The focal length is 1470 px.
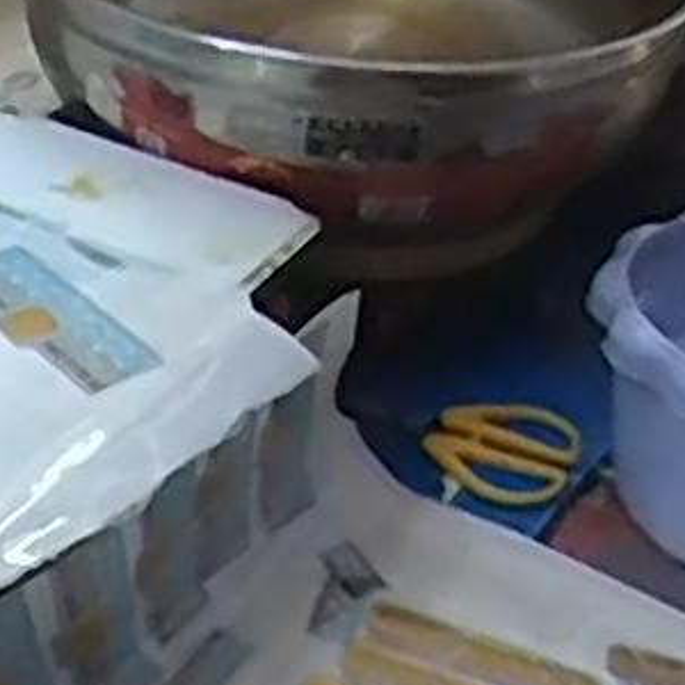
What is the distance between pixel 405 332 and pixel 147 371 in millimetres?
277

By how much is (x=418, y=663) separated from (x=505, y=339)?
247mm

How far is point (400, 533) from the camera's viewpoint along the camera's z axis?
645 mm

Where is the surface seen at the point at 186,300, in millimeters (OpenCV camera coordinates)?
(-58, -16, 542)

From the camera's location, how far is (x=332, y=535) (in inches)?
24.96

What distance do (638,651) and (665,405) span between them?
10.2cm

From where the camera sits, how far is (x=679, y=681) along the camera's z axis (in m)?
0.602

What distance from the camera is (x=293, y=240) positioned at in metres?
0.574

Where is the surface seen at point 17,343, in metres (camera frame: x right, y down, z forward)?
(-0.115, 0.001, 0.513)

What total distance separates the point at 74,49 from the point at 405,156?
166mm

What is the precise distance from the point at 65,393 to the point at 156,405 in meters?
0.031

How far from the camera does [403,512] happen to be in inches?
25.64

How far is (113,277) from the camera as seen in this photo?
0.550 meters

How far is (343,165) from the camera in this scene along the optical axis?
59.7 centimetres

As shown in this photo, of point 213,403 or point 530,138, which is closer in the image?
point 213,403

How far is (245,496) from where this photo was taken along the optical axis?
0.603m

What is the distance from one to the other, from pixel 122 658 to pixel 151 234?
16.5 cm

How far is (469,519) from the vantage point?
645 millimetres

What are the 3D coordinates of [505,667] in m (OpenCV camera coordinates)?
(0.063, 0.127, 0.592)

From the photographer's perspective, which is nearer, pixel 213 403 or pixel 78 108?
pixel 213 403
